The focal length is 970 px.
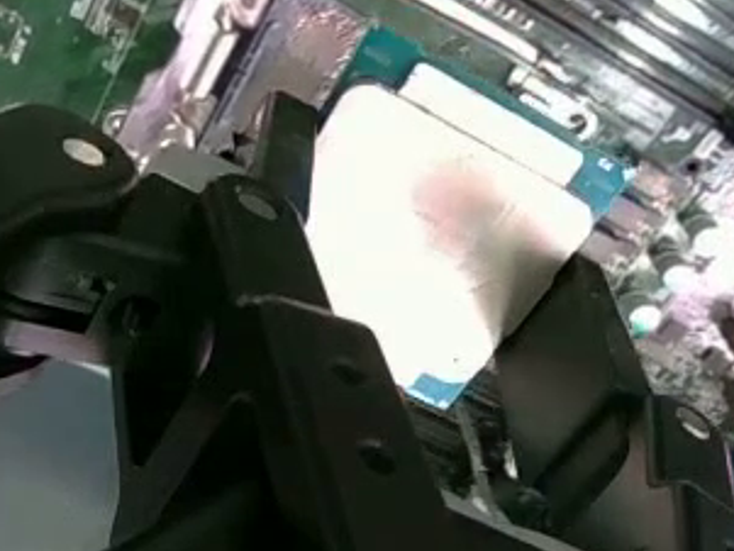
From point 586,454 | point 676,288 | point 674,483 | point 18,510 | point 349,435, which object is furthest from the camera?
point 676,288

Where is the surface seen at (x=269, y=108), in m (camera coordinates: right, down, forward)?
(-0.015, -0.025, 0.145)

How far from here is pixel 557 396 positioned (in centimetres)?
14.2

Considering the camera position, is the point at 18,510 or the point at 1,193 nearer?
the point at 1,193

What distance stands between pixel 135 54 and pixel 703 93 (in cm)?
13.3

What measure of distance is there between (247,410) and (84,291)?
2.8 cm

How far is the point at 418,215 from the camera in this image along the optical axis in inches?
5.85

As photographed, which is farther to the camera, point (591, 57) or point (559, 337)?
point (591, 57)

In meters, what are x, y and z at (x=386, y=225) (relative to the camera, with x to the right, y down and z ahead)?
(0.003, -0.008, 0.149)

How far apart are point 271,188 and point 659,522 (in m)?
0.058

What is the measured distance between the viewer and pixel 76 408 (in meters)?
0.248

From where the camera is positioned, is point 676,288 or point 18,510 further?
point 676,288

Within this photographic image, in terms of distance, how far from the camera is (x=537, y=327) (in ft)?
0.508

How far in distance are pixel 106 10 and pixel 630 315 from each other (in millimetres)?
150

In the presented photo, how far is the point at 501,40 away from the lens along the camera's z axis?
0.222m

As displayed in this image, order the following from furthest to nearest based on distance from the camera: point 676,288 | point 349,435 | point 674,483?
point 676,288, point 674,483, point 349,435

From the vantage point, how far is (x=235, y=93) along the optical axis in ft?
0.742

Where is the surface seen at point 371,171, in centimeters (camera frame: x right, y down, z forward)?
(0.1, -1.5, 14.5)

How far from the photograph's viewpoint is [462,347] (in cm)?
16.2

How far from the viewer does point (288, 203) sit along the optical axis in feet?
0.383

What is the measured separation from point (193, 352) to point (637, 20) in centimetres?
15.3

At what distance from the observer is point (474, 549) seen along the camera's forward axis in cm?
8.7
